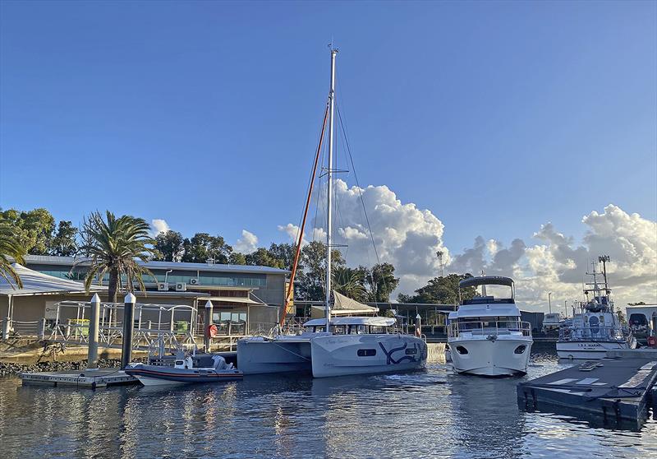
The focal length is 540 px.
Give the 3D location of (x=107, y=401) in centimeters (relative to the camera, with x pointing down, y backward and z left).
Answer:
(690, -2164, 889)

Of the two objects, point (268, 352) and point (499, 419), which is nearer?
point (499, 419)

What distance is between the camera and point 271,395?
2402 cm

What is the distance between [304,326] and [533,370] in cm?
1513

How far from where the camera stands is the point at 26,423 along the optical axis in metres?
17.0

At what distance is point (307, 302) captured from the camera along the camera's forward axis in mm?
60875

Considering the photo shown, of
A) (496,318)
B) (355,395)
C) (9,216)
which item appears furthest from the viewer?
(9,216)

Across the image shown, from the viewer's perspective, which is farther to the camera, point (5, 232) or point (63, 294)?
point (63, 294)

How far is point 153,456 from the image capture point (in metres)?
13.1

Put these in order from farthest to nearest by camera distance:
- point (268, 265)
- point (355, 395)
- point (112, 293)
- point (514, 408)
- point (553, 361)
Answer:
1. point (268, 265)
2. point (553, 361)
3. point (112, 293)
4. point (355, 395)
5. point (514, 408)

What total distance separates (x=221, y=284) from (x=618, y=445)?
1724 inches

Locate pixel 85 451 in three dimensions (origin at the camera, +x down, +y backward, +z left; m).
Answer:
(5.57, -13.52, 6.11)

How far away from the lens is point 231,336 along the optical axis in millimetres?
39969

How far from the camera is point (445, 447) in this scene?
14.0 m

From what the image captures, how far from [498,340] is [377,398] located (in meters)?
9.16

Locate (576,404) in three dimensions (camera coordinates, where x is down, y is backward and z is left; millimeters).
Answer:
(5824, -17922, -8290)

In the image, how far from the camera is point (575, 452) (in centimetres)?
1334

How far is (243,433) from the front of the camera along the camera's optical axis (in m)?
15.8

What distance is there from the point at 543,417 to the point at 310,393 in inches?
410

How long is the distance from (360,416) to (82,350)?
22520 millimetres

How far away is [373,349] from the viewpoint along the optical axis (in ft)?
105

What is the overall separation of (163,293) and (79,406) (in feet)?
77.9

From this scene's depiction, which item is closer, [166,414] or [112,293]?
[166,414]
